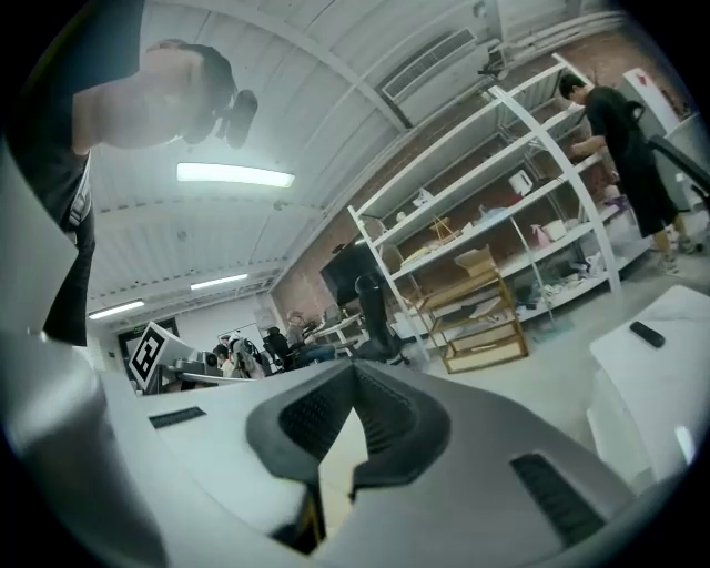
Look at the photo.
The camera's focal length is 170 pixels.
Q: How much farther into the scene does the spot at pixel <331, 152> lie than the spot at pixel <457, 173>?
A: 0.39 meters
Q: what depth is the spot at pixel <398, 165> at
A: 1.99 meters
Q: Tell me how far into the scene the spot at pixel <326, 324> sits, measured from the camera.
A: 2.83 meters
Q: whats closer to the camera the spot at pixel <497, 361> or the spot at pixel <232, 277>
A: the spot at pixel <497, 361>
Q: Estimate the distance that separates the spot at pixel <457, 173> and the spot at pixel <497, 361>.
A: 1.93 meters
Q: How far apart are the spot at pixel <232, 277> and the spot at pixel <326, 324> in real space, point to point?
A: 2.25 meters
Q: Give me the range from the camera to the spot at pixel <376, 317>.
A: 1.47 meters
